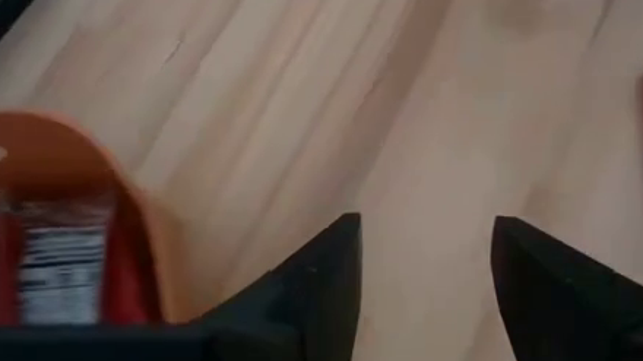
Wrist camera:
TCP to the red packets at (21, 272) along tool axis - 10 centimeters
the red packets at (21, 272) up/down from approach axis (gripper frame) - 8 centimeters down
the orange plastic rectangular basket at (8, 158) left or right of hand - Left
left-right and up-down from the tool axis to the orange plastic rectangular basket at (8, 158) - 21 centimeters left and 3 centimeters down
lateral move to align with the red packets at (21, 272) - 20 centimeters left
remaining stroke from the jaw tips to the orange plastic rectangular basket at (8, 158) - 13 centimeters
